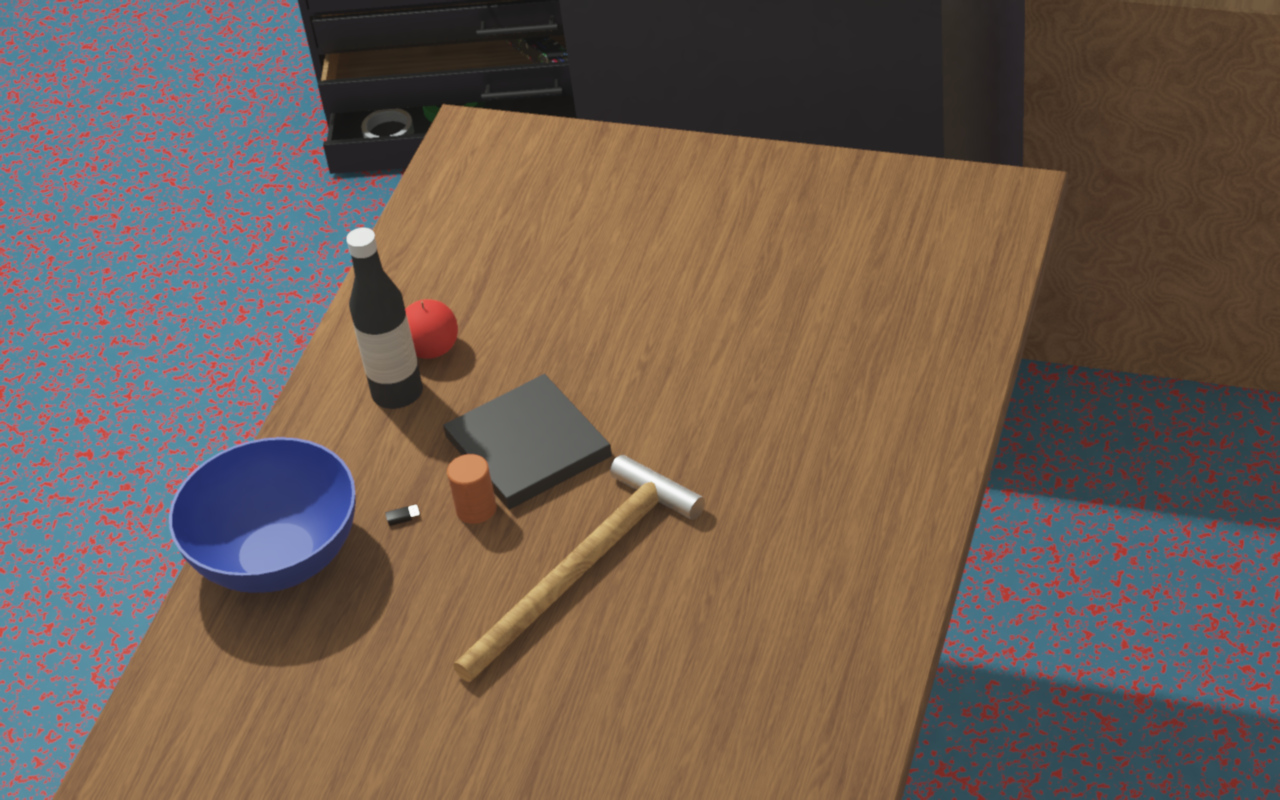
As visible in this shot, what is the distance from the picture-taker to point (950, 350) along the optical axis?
2.73 meters

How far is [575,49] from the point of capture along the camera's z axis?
333.6 centimetres

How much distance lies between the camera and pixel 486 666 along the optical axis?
2.45 meters

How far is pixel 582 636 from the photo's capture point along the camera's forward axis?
2.48m

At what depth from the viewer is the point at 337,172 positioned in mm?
4401

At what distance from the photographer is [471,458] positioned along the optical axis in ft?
8.49

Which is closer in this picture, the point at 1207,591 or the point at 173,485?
the point at 1207,591

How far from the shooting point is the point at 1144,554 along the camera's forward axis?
11.755ft

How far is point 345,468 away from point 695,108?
0.98 m

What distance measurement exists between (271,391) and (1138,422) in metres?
1.41

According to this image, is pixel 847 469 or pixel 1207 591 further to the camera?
pixel 1207 591

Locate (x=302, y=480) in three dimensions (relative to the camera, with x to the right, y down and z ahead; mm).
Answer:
(-367, 88, 2636)

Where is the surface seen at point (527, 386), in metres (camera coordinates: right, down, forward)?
(-0.126, -0.015, 2.723)

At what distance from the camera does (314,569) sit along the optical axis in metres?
2.52

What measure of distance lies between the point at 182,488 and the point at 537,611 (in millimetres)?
413

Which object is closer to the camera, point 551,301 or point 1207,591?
point 551,301

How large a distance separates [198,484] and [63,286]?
1.78m
